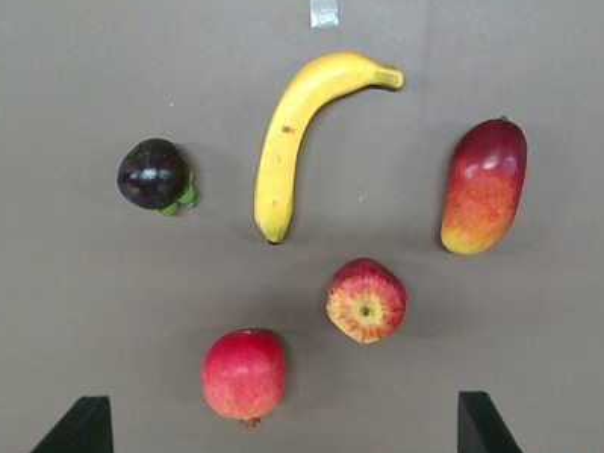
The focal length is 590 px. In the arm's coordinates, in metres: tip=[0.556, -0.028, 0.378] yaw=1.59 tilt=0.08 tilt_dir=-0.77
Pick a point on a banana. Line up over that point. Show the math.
Banana: pixel (332, 76)
Going straight down, the gripper lands at: (337, 193)
Gap right in the image ≈ -0.002 m
Gap up in the image ≈ 0.106 m
Image right, in the arm's axes = (cos(yaw), sin(yaw)) = (cos(1.59), sin(1.59)) = (-0.019, 1.000)
Image up, in the arm's axes = (-sin(yaw), cos(yaw)) = (-1.000, -0.019)
Move = gap right × image right + gap up × image up = -0.002 × (-0.019, 1.000) + 0.106 × (-1.000, -0.019) = (-0.106, -0.004) m
Goal = tip + move = (0.556, -0.028) + (-0.106, -0.004) = (0.450, -0.032) m
Length of the move = √((-0.106)² + (-0.004)²) = 0.106 m
Lined up before moving (within 0.02 m)? 0.106 ≥ 0.02, so no
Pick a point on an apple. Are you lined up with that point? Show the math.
Apple: pixel (367, 296)
Going straight down, the gripper lands at: (337, 193)
Gap right in the image ≈ 0.026 m
Gap up in the image ≈ -0.079 m
Image right, in the arm's axes = (cos(yaw), sin(yaw)) = (cos(1.59), sin(1.59)) = (-0.019, 1.000)
Image up, in the arm's axes = (-sin(yaw), cos(yaw)) = (-1.000, -0.019)
Move = gap right × image right + gap up × image up = 0.026 × (-0.019, 1.000) + (-0.079) × (-1.000, -0.019) = (0.079, 0.028) m
Goal = tip + move = (0.556, -0.028) + (0.079, 0.028) = (0.635, 0.000) m
Length of the move = √(0.079² + 0.028²) = 0.084 m
Lined up (within 0.02 m)? 0.084 ≥ 0.02, so no
